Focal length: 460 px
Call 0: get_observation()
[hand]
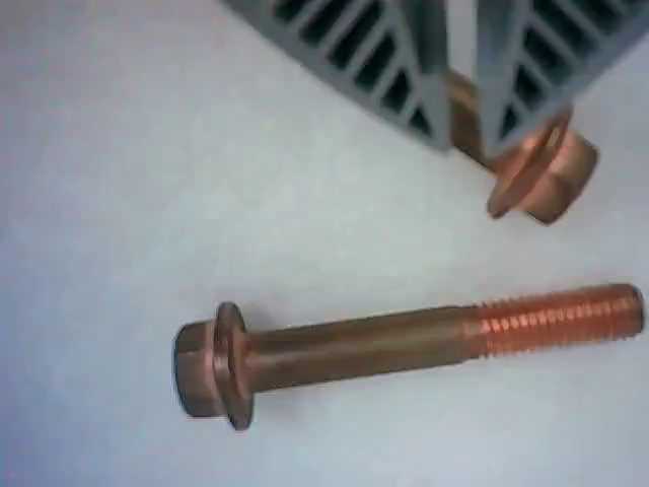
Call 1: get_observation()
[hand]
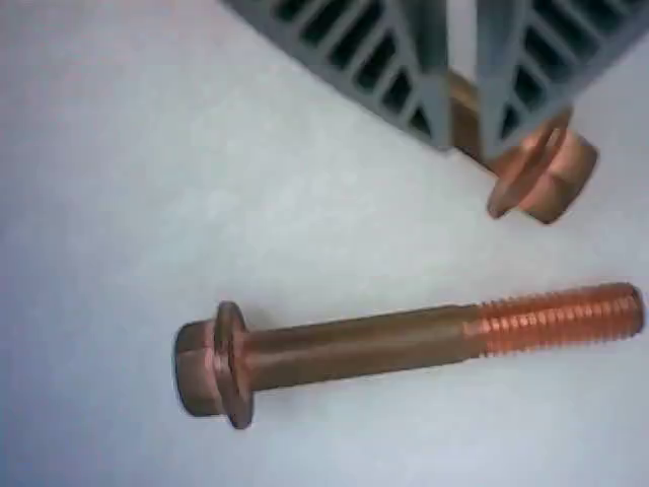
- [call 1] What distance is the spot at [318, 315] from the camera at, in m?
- about 0.177 m
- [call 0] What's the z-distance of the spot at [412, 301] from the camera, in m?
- about 0.177 m
